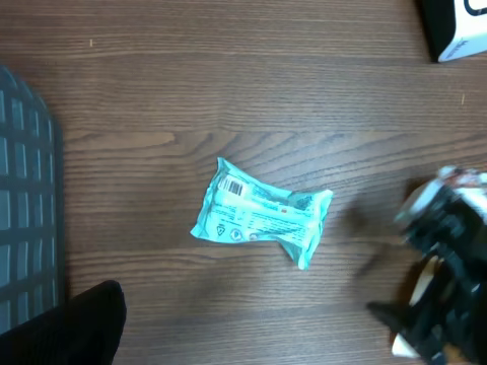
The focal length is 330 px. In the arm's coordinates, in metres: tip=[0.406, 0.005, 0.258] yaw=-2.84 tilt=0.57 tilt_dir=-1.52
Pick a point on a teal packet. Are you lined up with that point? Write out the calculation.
Teal packet: at (253, 212)
Where the gripper would land: (254, 239)
Offset right in the picture ≈ -0.002 m
Offset up in the picture ≈ 0.027 m
Picture right, in the arm's axes = (cos(yaw), sin(yaw)) = (cos(-2.84), sin(-2.84)) = (-0.955, -0.297)
Picture up, in the arm's axes = (-sin(yaw), cos(yaw)) = (0.297, -0.955)
Move = offset right · picture right + offset up · picture up = -0.002 · (-0.955, -0.297) + 0.027 · (0.297, -0.955) = (0.010, -0.025) m
Target = tip + move = (0.406, 0.005) + (0.010, -0.025) = (0.416, -0.020) m
Distance to move = √(0.010² + (-0.025)²) = 0.027 m
Lined up (within 0.02 m)? 0.027 ≥ 0.02, so no
